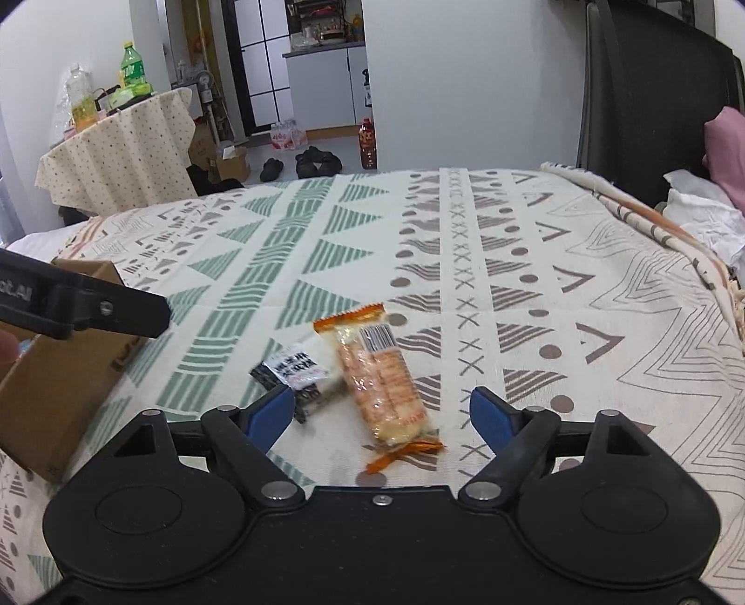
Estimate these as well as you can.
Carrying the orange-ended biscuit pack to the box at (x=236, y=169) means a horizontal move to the left in the frame.
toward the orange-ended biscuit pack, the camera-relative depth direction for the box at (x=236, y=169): closer
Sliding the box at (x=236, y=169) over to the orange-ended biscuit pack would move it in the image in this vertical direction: down.
